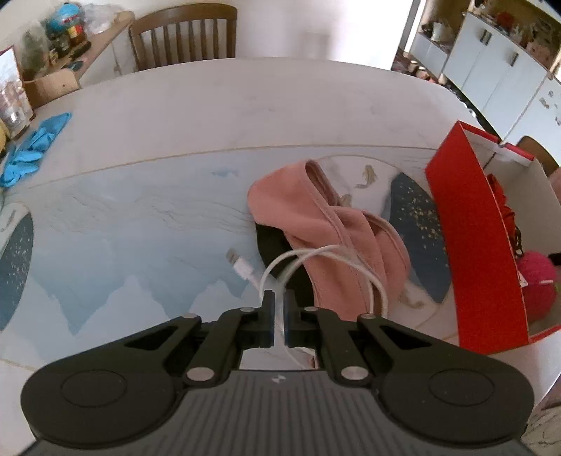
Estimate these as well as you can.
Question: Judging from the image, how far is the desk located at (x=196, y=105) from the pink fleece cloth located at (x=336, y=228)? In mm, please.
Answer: 318

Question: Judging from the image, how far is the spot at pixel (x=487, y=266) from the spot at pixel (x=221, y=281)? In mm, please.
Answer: 276

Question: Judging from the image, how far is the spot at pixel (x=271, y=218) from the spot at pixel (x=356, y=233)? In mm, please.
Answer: 83

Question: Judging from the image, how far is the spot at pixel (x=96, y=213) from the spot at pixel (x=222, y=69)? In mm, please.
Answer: 369

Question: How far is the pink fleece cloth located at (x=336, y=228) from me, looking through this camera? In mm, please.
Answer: 230

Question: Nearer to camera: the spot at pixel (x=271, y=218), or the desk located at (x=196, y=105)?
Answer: spot at pixel (x=271, y=218)

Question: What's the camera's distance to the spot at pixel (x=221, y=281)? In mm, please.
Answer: 252

